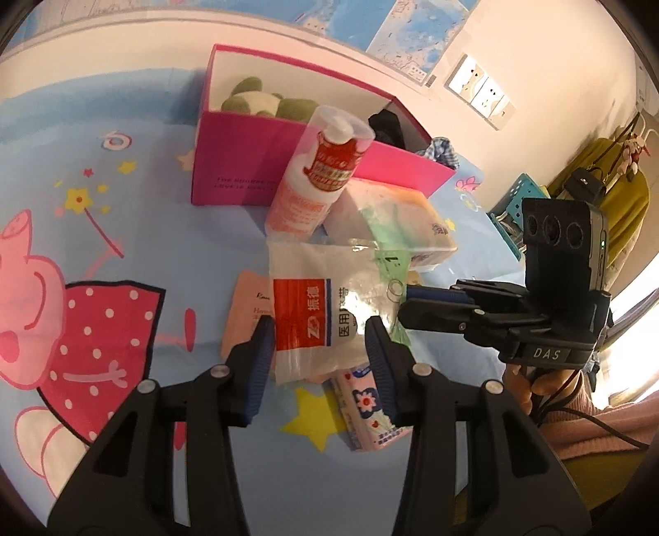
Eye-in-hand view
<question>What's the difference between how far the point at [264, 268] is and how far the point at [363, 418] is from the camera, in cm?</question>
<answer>6.3 cm</answer>
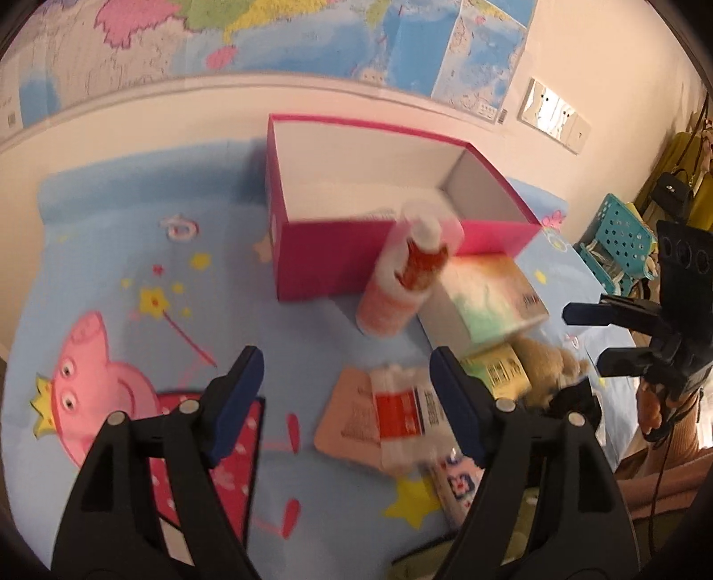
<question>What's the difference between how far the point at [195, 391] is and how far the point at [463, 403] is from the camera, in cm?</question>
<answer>8.9 cm</answer>
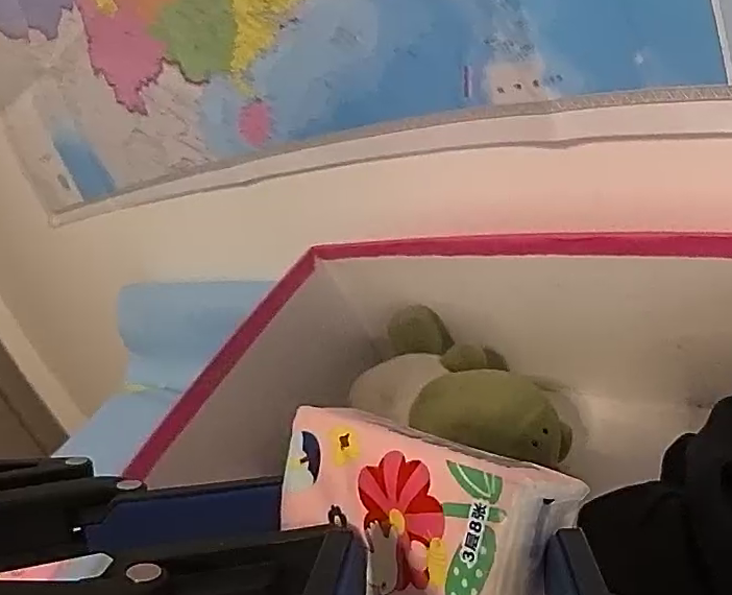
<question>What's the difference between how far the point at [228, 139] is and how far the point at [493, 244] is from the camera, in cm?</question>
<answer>14.9 cm</answer>
